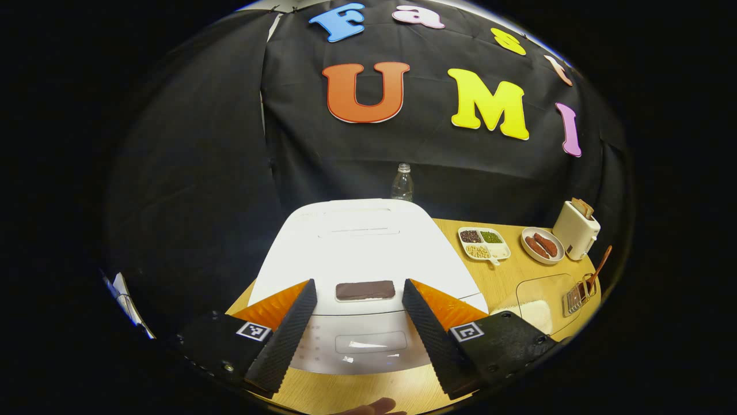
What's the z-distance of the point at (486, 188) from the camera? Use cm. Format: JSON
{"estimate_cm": 58.5}
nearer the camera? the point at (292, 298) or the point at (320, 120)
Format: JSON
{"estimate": "point at (292, 298)"}
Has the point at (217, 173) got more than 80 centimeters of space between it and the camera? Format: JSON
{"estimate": false}
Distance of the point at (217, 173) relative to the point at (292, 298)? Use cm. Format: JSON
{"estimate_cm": 58.3}
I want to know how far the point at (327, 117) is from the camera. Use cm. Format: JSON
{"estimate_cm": 55.2}
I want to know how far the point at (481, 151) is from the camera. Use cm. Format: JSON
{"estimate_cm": 53.1}
